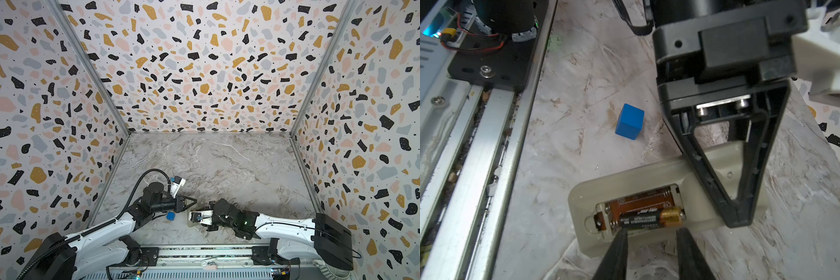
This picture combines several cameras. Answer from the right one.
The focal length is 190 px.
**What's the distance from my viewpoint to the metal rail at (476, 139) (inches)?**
roughly 7.6 inches

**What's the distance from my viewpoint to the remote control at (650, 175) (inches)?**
roughly 4.8 inches

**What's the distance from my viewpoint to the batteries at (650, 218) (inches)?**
roughly 4.7 inches

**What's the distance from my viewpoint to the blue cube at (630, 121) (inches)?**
roughly 9.6 inches

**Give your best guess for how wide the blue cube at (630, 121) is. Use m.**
roughly 0.033 meters

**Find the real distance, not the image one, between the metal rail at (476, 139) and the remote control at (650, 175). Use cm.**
roughly 19.4 centimeters

